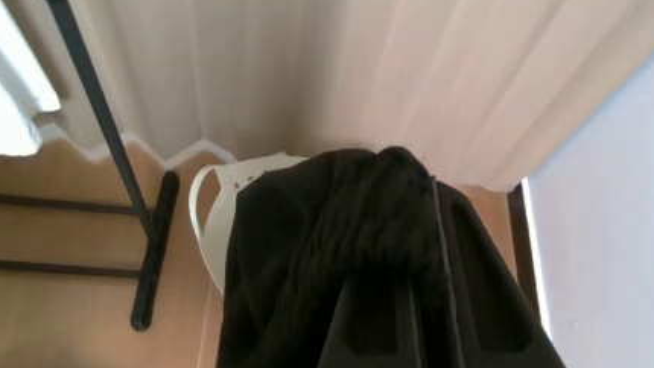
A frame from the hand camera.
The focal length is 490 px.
Operator: Please tell me the depth of the spot at (336, 5) as seen from the camera. Reply in plain English.
Robot: Around 911 millimeters.
Operator: So how far is the spot at (336, 5) from the spot at (380, 108)? Reply in plain English.
Robot: Roughly 314 millimeters.
Operator: Compute the depth of the spot at (198, 314) in camera coordinates. Reply in plain English.
Robot: It's about 1173 millimeters away.
Operator: distance from camera to the spot at (380, 108)? Reply in plain English.
Robot: That's 1168 millimeters.
Operator: What's the length of the vector from the spot at (123, 84) to the spot at (198, 314)? Reply in plain English.
Robot: About 531 millimeters.
Operator: Which is nearer to us in this shot, the spot at (397, 137) or the spot at (584, 260)? Reply in plain English.
Robot: Closer: the spot at (584, 260)
Operator: What's the camera's distance to the spot at (406, 84)? Reply in plain English.
Robot: I'd say 1084 millimeters.
Operator: Compute the depth of the spot at (123, 84) in camera coordinates. Reply in plain English.
Robot: It's roughly 1113 millimeters from the lens.
